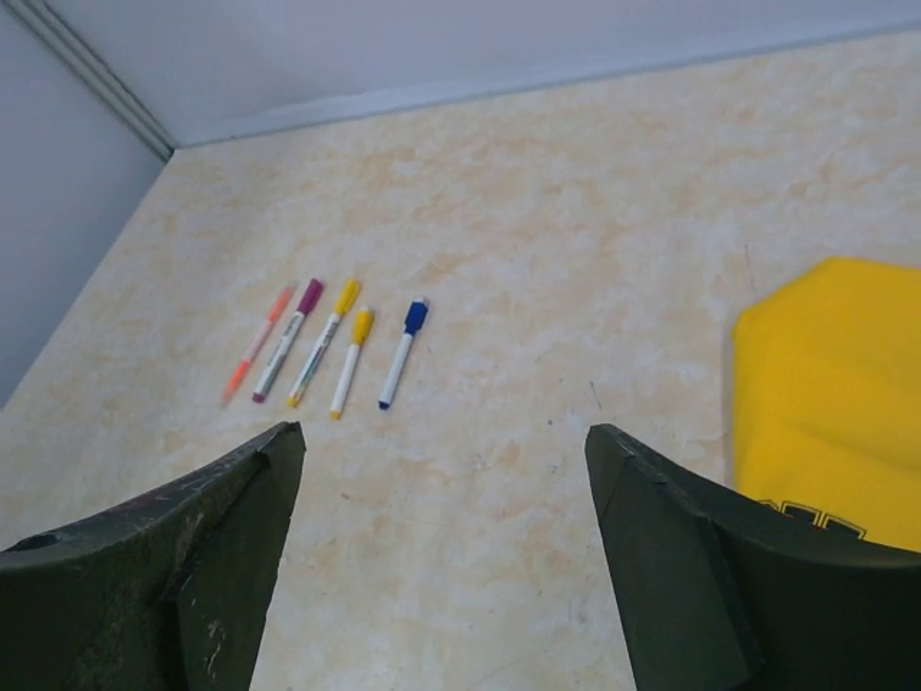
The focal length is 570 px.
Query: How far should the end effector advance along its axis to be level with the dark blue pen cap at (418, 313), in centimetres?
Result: 27.4 cm.
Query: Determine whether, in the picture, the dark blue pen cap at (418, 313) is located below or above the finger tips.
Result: Above.
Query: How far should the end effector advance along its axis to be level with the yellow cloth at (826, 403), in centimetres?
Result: 9.4 cm.
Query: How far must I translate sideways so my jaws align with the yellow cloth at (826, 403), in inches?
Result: 8.1 in right.
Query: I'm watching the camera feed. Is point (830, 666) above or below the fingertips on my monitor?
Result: Below.
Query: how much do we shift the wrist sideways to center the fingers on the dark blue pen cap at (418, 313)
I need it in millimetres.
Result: 34 mm left.
